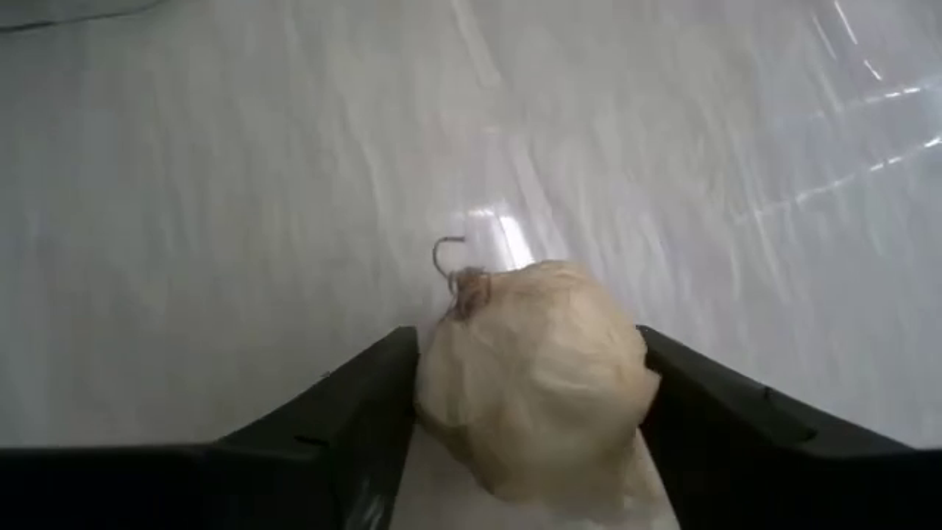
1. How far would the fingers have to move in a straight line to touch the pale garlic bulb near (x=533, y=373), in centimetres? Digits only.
2.8
